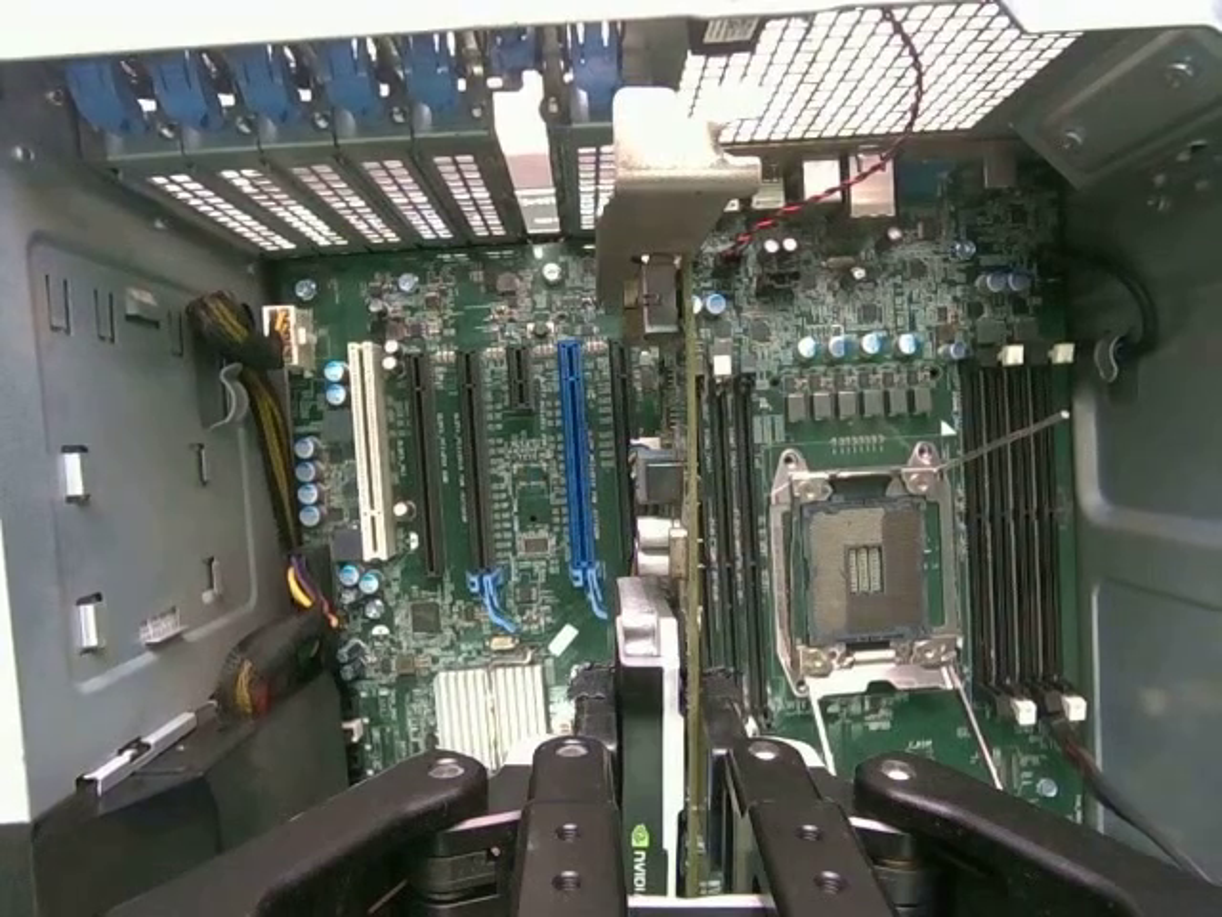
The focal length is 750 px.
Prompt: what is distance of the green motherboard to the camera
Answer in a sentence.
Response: The image puts the green motherboard at a depth of 0.309 m.

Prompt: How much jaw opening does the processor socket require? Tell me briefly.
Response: The estimated width of the processor socket is 0.077 m.

